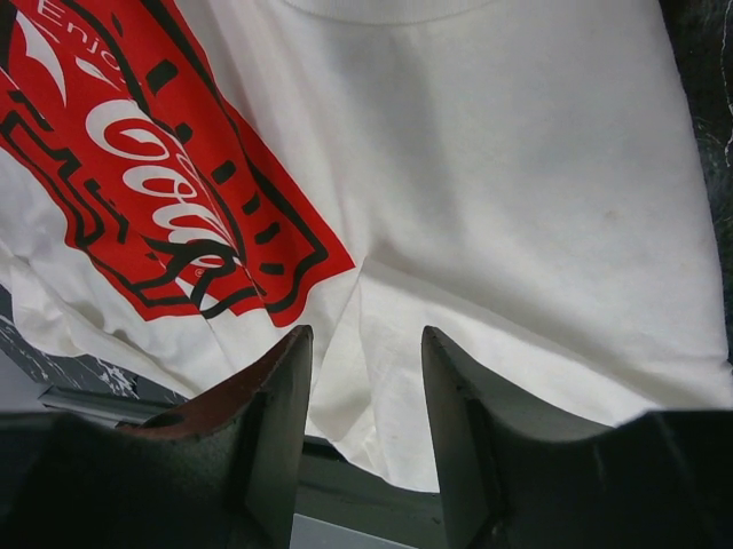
Operator: In terms of distance from the camera, by what margin does point (157, 359) exceed the red graphic at (138, 149)? Round it. Say it as you would aloud.
Robot: Sixteen centimetres.
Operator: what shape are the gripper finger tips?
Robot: Tapered, narrowing to blunt tips
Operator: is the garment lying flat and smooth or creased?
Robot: Creased, with folds
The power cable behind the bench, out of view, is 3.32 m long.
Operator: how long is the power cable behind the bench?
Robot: The power cable behind the bench is 3.32 m long.
Operator: which one is more distant point (594, 85) or the cloth at (515, 173)
Robot: The cloth at (515, 173).
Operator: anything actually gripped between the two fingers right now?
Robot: No, the fingers are open with nothing clamped between them.
